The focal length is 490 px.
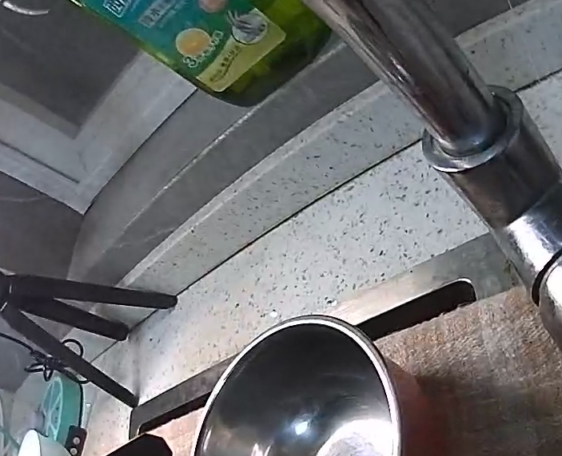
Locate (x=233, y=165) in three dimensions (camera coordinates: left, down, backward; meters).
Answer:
(0.036, -0.046, -0.357)

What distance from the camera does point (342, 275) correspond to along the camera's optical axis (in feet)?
1.011

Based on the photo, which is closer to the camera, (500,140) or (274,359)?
(500,140)

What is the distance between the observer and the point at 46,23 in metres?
0.399

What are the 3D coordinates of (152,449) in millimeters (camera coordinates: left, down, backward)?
(57, 87, -186)

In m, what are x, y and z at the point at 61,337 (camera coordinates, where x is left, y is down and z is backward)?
(0.277, 0.116, -0.559)

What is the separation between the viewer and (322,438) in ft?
0.617

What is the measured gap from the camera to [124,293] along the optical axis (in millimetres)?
439

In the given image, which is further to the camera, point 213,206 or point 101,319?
point 101,319

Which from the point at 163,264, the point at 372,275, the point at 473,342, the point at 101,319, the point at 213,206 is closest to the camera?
the point at 473,342

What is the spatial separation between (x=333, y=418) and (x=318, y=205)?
0.654ft

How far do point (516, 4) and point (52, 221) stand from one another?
1.625 feet

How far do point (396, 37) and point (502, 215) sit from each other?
73mm

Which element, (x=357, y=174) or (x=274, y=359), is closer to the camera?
(x=274, y=359)

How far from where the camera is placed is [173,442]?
0.308m

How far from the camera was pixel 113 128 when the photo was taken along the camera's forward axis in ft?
1.576

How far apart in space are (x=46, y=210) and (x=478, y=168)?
51.1 centimetres

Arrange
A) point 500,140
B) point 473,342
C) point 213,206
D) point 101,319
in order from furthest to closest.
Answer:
point 101,319, point 213,206, point 473,342, point 500,140

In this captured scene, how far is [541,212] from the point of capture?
0.143 m

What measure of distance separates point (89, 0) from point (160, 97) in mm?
199

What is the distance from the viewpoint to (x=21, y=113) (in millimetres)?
467

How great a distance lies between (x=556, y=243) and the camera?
13.4 cm

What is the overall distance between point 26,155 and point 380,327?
0.444 meters
